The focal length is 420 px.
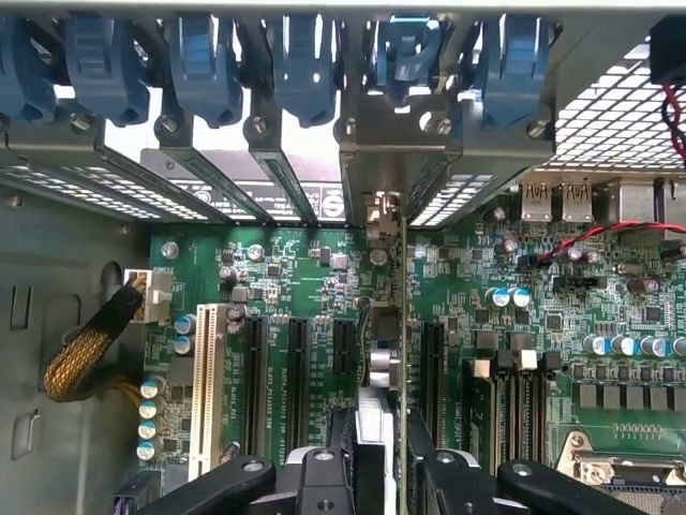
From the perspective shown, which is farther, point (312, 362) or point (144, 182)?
point (312, 362)

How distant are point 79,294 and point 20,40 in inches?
4.27

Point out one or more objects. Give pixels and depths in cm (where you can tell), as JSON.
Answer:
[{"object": "blue retention clips", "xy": [312, 64], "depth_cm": 7.9}, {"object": "gpu", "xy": [399, 323]}]

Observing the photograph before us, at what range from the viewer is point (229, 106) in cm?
8.6

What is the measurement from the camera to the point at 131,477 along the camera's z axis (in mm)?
193

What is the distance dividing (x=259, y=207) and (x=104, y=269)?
0.07 m

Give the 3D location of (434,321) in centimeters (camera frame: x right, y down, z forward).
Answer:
(4.4, 2.8, 19.9)

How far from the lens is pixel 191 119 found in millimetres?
94

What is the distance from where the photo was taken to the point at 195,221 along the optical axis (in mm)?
196

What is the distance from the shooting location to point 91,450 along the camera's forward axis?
0.17 meters

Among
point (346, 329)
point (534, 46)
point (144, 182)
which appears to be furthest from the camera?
point (346, 329)

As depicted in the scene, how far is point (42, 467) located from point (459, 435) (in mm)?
167

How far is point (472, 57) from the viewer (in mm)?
86

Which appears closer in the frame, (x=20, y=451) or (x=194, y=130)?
(x=194, y=130)

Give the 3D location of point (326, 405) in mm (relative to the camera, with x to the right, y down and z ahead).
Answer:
(-7, 67, 197)

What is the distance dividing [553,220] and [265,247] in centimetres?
13.4

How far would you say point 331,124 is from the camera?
9.5cm

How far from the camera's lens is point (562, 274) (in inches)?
7.77
